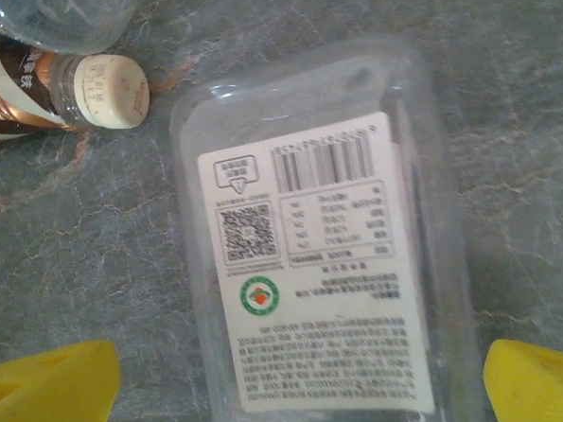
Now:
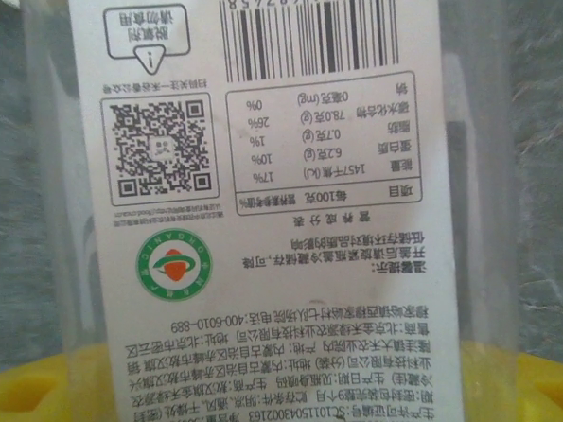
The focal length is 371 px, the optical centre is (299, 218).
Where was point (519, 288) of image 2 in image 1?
[558, 308]
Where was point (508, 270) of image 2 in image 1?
[544, 291]
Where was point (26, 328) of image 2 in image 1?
[150, 362]
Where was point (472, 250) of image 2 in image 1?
[504, 275]
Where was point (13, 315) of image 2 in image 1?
[141, 352]
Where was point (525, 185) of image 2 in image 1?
[552, 210]
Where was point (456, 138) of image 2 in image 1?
[475, 174]
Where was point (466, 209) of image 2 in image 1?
[493, 238]
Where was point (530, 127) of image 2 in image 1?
[550, 153]
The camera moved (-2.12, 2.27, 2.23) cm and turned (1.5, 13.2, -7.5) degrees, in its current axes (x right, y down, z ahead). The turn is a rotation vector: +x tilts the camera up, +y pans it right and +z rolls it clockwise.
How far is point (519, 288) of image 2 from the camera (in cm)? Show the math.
Same point in image 1: (558, 308)
Lens distortion: small
Without the rotation = (558, 308) rotated by (-1.5, -13.2, 7.5) degrees = (436, 332)
Disparity in x = 436 - 519 = -83 px
Pixels from centre = 436 - 299 = 137 px
Depth = (focal length · move right - pixels from centre · move ahead) / disparity = (371 · (-2.12) - 137 · 2.23) / (-83) = (-786.52 - 305.51) / (-83) = -1092.03 / (-83) = 13.2 cm
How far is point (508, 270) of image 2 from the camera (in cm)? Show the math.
Same point in image 1: (544, 291)
Lens distortion: small
Without the rotation = (544, 291) rotated by (-1.5, -13.2, 7.5) degrees = (427, 316)
Disparity in x = 427 - 508 = -81 px
Pixels from centre = 427 - 299 = 128 px
Depth = (focal length · move right - pixels from centre · move ahead) / disparity = (371 · (-2.12) - 128 · 2.23) / (-81) = (-786.52 - 285.44) / (-81) = -1071.96 / (-81) = 13.2 cm
